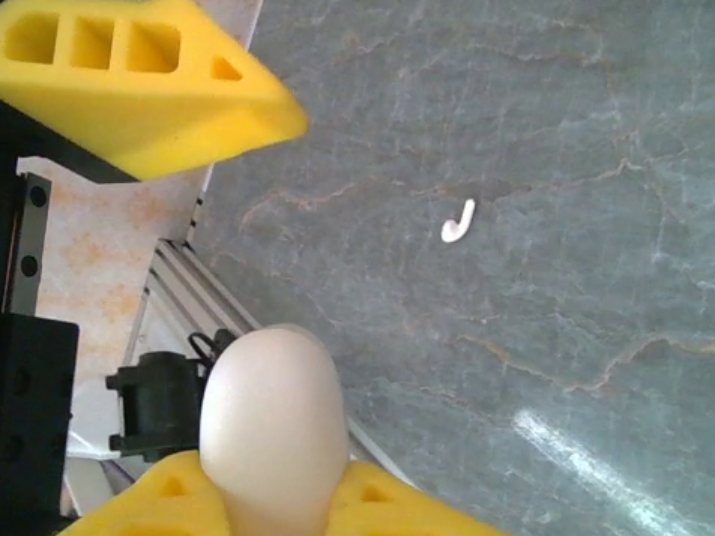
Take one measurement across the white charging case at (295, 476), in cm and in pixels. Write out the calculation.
Physical size ≈ 1.8 cm
Opposite edges: (219, 487), (344, 469)
Size in pixels = √((344 − 219)² + (487 − 469)²) = 126 px
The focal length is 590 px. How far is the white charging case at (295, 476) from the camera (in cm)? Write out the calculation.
Depth = focal length × physical size ÷ size in pixels = 590 × 1.8 ÷ 126 = 8.4 cm
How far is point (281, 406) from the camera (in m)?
0.081
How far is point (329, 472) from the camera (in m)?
0.081
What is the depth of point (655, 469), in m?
0.291
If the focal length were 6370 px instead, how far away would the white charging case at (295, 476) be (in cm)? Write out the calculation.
Depth = focal length × physical size ÷ size in pixels = 6370 × 1.8 ÷ 126 = 91.0 cm
